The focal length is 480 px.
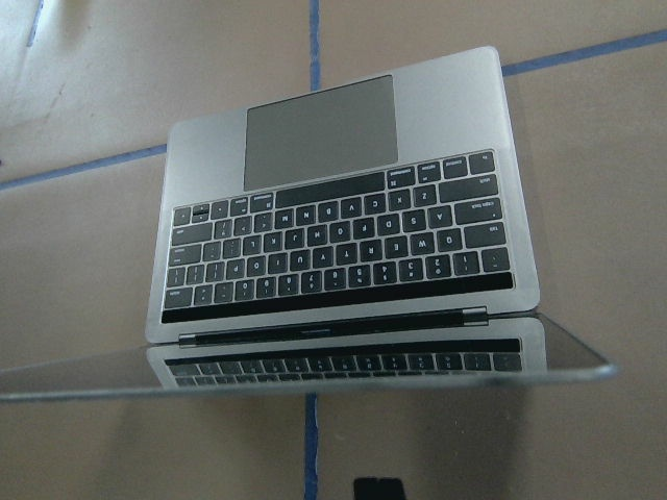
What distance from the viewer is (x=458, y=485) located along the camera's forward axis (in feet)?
0.963

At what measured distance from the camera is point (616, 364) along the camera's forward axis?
287mm

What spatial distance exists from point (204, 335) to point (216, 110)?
0.223m

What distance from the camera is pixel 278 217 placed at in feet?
1.291

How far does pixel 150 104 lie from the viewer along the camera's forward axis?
50.6 cm

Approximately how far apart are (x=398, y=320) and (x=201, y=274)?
172mm

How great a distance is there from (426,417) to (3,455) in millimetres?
370

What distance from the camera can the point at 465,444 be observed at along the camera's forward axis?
0.300 metres

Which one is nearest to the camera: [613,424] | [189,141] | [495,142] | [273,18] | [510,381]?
[510,381]

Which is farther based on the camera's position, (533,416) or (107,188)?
(107,188)

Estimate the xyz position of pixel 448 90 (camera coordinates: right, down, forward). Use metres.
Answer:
(0.090, -0.125, 0.380)

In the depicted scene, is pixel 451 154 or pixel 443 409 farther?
pixel 451 154

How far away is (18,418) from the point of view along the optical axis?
0.426 m

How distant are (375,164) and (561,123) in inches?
5.40

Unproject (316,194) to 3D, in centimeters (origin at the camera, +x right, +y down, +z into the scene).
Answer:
(-1.5, -4.4, 38.9)

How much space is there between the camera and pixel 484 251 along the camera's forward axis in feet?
1.074

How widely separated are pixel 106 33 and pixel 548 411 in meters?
0.607

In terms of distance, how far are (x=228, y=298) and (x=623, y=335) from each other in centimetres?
27.5

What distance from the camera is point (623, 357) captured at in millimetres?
287

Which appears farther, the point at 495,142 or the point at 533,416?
the point at 495,142

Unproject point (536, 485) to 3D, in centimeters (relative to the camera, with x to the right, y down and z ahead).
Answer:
(11.7, 13.9, 28.0)

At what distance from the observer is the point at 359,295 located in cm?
34.7

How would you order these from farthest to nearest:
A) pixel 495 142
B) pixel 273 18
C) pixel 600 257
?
pixel 273 18, pixel 495 142, pixel 600 257
